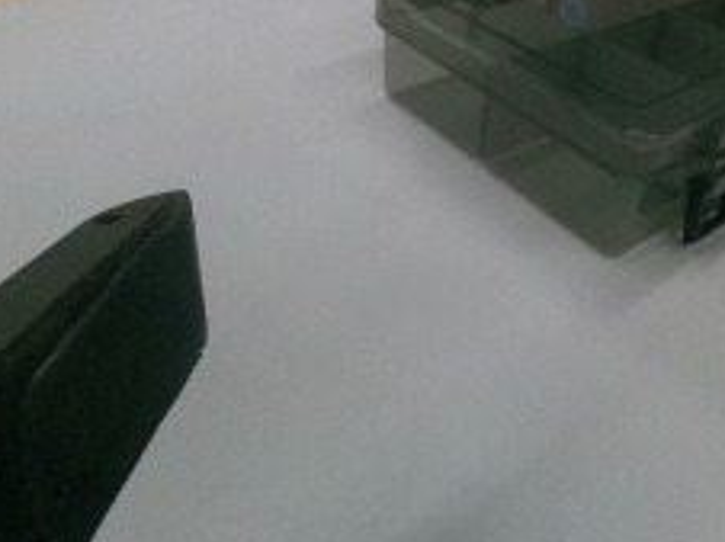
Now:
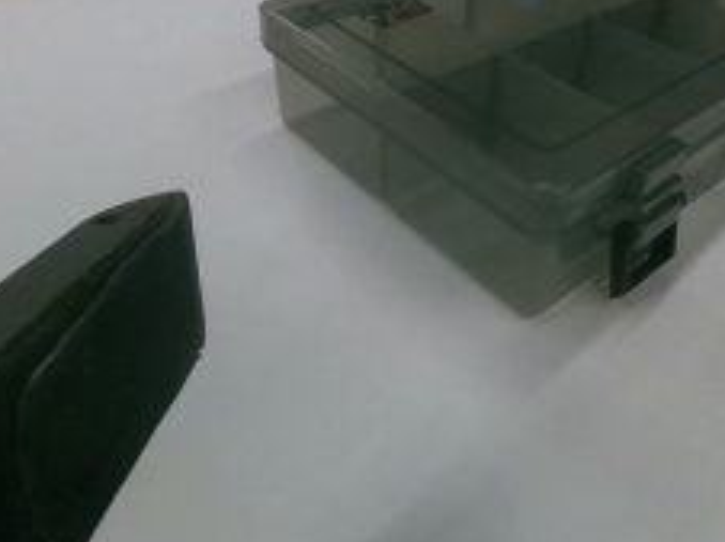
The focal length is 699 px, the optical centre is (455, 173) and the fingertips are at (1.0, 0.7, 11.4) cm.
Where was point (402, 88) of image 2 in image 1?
[509, 56]
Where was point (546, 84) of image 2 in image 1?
[628, 59]
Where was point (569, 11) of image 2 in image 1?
[644, 4]
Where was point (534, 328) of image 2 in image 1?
[615, 267]
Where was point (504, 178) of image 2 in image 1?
[599, 127]
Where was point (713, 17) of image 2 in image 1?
out of view
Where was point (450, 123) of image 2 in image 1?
[553, 84]
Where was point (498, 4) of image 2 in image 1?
out of view
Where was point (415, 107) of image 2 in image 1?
[521, 71]
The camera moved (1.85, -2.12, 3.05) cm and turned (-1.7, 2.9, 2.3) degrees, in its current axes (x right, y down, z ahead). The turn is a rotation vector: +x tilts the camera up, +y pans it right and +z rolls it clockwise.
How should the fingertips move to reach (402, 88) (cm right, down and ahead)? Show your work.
In image 1: (509, 56)
Lens distortion: small
With the camera's turn undone = (509, 56) rotated by (1.7, -2.9, -2.3) degrees = (469, 34)
Disparity in x = 469 - 402 = 67 px
Pixels from centre = 469 - 455 = 14 px
Depth = (focal length * move right - pixels from centre * move ahead) / disparity = (699 * 1.85 - 14 * 3.05) / 67 = (1293.15 - 42.7) / 67 = 1250.45 / 67 = 18.7 cm
Right of the camera = (x - centre x) * depth / focal length = (402 - 455) * 18.7 / 699 = -1.4 cm
Down from the camera = (y - centre y) * depth / focal length = (88 - 173) * 18.7 / 699 = -2.3 cm
From the fingertips = (right, down, depth) - fingertips = (-1.4, -2.3, 18.7) - (1.0, 0.7, 11.4) = (-2.4, -3.0, 7.3) cm
Would the fingertips close on that exact spot? no
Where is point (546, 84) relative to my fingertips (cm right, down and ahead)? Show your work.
In image 1: (628, 59)
Lens distortion: small
With the camera's turn undone = (628, 59) rotated by (1.7, -2.9, -2.3) degrees = (587, 33)
Disparity in y = 33 - 84 = -51 px
Pixels from centre = 33 - 173 = -140 px
Depth = (focal length * move down - pixels from centre * move ahead) / disparity = (699 * (-2.12) - (-140) * 3.05) / (-51) = (-1481.88 - (-427)) / (-51) = -1054.88 / (-51) = 20.7 cm
Right of the camera = (x - centre x) * depth / focal length = (546 - 455) * 20.7 / 699 = 2.7 cm
Down from the camera = (y - centre y) * depth / focal length = (84 - 173) * 20.7 / 699 = -2.6 cm
From the fingertips = (right, down, depth) - fingertips = (2.7, -2.6, 20.7) - (1.0, 0.7, 11.4) = (1.7, -3.3, 9.3) cm
Would the fingertips close on that exact spot? no
